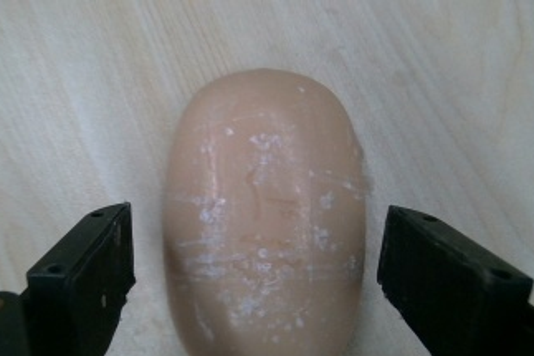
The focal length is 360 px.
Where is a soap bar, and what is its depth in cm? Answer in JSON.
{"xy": [263, 196], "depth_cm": 9.6}
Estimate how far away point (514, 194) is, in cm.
11.8
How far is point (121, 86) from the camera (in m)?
0.125
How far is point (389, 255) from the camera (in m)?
0.091
